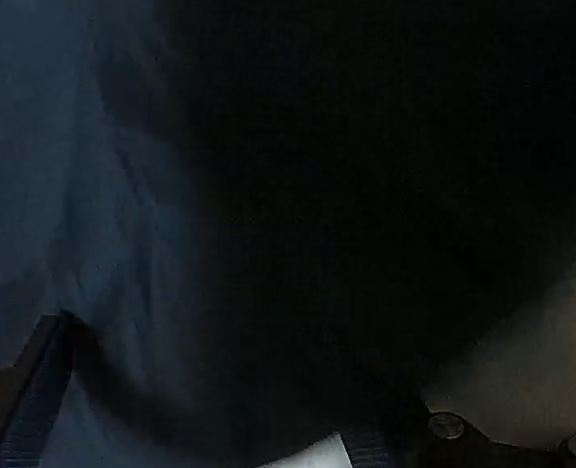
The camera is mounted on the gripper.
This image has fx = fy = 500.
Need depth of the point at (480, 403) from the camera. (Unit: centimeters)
10.1 centimeters

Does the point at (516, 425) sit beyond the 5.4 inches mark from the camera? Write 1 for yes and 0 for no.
0

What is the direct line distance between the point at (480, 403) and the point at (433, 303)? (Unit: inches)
1.2 inches

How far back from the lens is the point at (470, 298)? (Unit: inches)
3.6 inches

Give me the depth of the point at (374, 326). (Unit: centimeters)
9.3 centimeters

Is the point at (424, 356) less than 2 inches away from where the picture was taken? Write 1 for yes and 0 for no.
0

